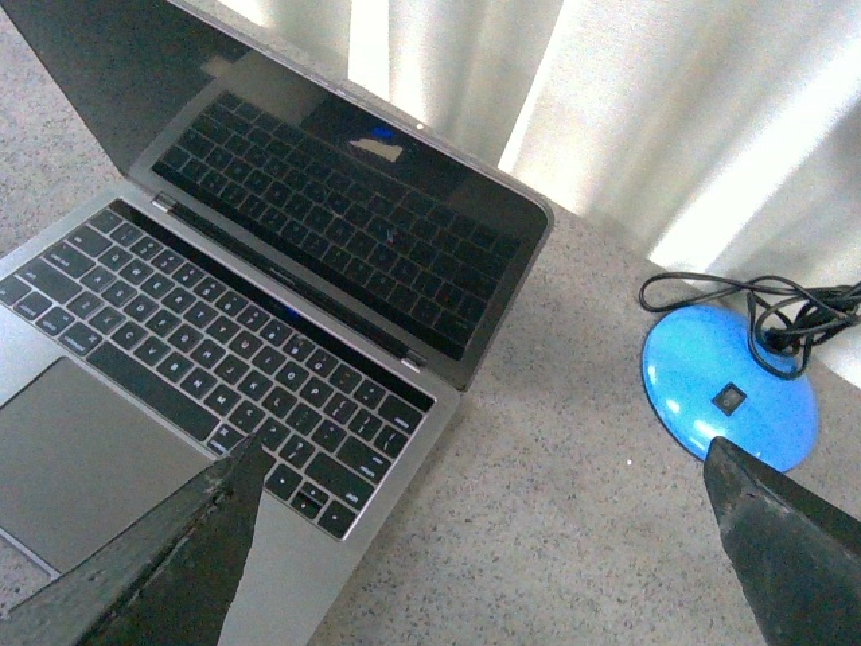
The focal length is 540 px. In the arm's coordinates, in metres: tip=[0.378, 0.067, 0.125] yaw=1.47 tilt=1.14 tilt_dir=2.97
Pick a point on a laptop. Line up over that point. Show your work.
Laptop: pixel (297, 275)
Spot straight below the gripper: (375, 614)
Gap right in the picture ≈ -0.066 m
Gap up in the picture ≈ 0.184 m
Picture right, in the arm's axes = (cos(yaw), sin(yaw)) = (cos(1.47), sin(1.47)) = (0.101, 0.995)
Picture up, in the arm's axes = (-sin(yaw), cos(yaw)) = (-0.995, 0.101)
Move = gap right × picture right + gap up × picture up = -0.066 × (0.101, 0.995) + 0.184 × (-0.995, 0.101) = (-0.190, -0.047) m
New position = tip + move = (0.378, 0.067) + (-0.190, -0.047) = (0.188, 0.020) m
Length of the move = √((-0.190)² + (-0.047)²) = 0.196 m
Lined up already (within 0.02 m)? 0.196 ≥ 0.02, so no
